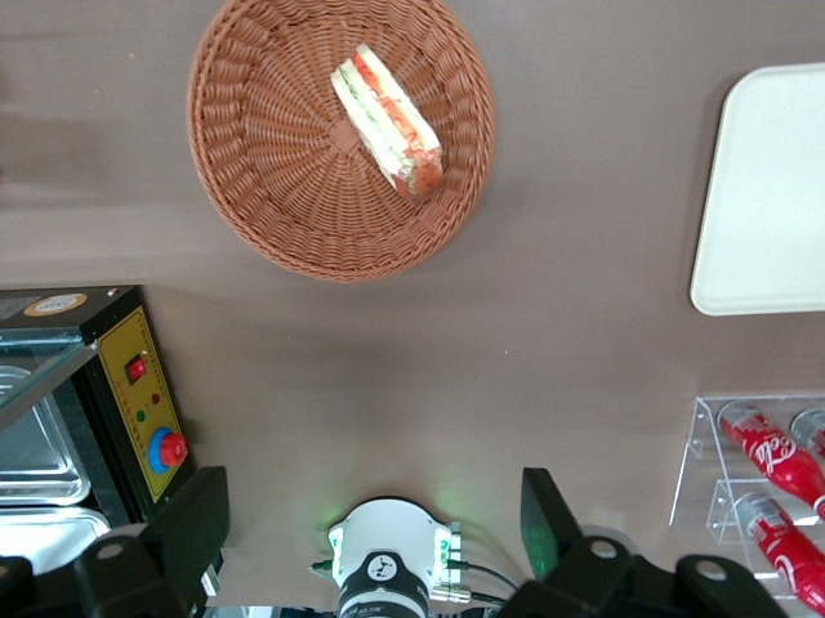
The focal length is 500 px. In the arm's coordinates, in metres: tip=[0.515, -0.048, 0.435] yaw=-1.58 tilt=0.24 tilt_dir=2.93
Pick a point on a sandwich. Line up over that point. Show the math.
Sandwich: pixel (387, 119)
Where the gripper would land: (420, 215)
Gap right in the picture: about -0.026 m
Gap up in the picture: about 0.100 m
Picture right, in the arm's axes = (cos(yaw), sin(yaw)) = (cos(-1.58), sin(-1.58)) = (-0.009, -1.000)
Picture up, in the arm's axes = (-sin(yaw), cos(yaw)) = (1.000, -0.009)
Move = gap right * picture right + gap up * picture up = -0.026 * (-0.009, -1.000) + 0.100 * (1.000, -0.009) = (0.100, 0.025) m
Target = tip + move = (0.515, -0.048) + (0.100, 0.025) = (0.615, -0.023) m
Length of the move = sqrt(0.100^2 + 0.025^2) = 0.103 m
Lined up already (within 0.02 m)? 0.103 >= 0.02, so no
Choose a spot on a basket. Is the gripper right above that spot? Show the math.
Basket: pixel (284, 168)
Where the gripper would land: (420, 215)
Gap right in the picture: about -0.144 m
Gap up in the picture: about 0.049 m
Picture right, in the arm's axes = (cos(yaw), sin(yaw)) = (cos(-1.58), sin(-1.58)) = (-0.009, -1.000)
Picture up, in the arm's axes = (-sin(yaw), cos(yaw)) = (1.000, -0.009)
Move = gap right * picture right + gap up * picture up = -0.144 * (-0.009, -1.000) + 0.049 * (1.000, -0.009) = (0.050, 0.144) m
Target = tip + move = (0.515, -0.048) + (0.050, 0.144) = (0.565, 0.096) m
Length of the move = sqrt(0.050^2 + 0.144^2) = 0.152 m
Lined up (within 0.02 m)? 0.152 >= 0.02, so no
